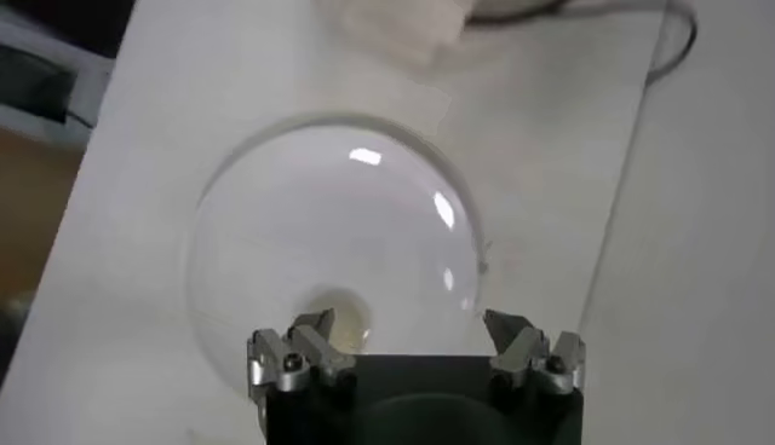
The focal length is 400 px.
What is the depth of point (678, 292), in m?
0.502
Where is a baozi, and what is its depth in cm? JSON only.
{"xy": [344, 317], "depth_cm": 42.9}
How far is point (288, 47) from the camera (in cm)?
41.7
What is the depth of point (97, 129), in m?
0.390
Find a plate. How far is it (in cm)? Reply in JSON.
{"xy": [338, 217], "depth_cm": 42.6}
